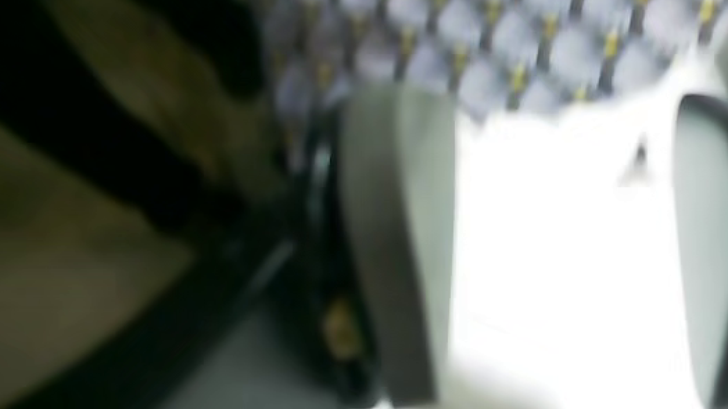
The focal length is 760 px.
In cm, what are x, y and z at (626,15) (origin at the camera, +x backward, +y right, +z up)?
(-26.7, 9.6, 7.0)

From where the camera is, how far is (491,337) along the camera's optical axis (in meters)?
0.24

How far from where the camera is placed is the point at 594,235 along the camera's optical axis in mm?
244

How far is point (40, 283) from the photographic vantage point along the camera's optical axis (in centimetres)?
146.1

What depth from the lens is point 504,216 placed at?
257 mm

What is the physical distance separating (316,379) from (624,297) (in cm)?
16.3

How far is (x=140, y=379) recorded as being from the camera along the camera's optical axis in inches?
2.84

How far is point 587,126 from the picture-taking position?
260 millimetres

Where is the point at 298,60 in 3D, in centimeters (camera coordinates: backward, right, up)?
(-32.9, -2.4, 5.9)

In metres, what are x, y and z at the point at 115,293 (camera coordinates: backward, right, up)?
(-1.383, -0.384, -0.144)

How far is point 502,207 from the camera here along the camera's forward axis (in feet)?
0.85

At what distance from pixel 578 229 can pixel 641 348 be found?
0.148ft

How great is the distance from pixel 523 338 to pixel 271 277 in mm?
166

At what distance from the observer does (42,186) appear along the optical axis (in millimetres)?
1543

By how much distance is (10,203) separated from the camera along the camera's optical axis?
5.116 ft

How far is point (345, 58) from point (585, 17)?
0.323ft
